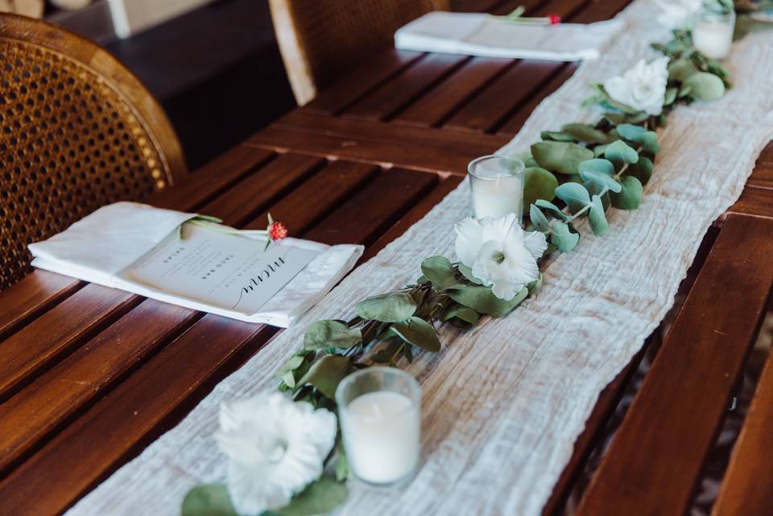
Given the glass votive candle holder near (x=381, y=425) and the spot at (x=62, y=262), the farther one from the lens is the spot at (x=62, y=262).
Measured from the camera, the folded napkin near (x=196, y=263) is 1.106 meters away.
The image puts the white gladiolus flower near (x=500, y=252) at a depth of 1.007 meters.
